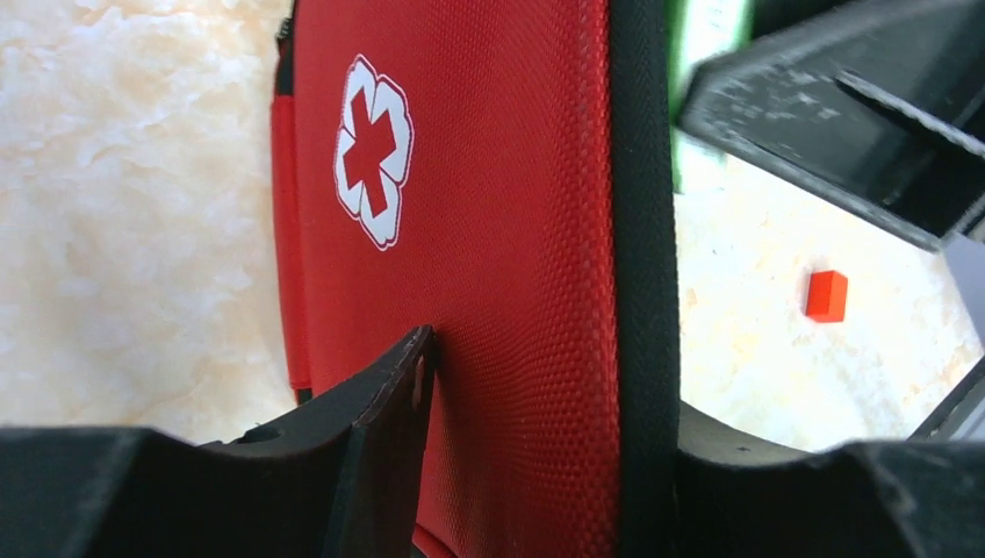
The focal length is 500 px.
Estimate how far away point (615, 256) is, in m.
0.08
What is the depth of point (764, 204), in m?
0.54
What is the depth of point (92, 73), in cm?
30.8
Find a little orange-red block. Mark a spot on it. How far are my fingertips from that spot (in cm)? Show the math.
Where the fingertips would meet: pixel (500, 344), depth ~ 14.9 cm
Little orange-red block: pixel (829, 284), depth ~ 52.8 cm
Forward = object depth - fingertip depth = 52.8 - 14.9 = 37.9 cm
Right of the fingertips ~ 34.9 cm
Down from the fingertips ~ -1.4 cm
Total distance = sqrt(forward**2 + right**2 + down**2) = sqrt(37.9**2 + 34.9**2 + (-1.4)**2) = 51.5 cm
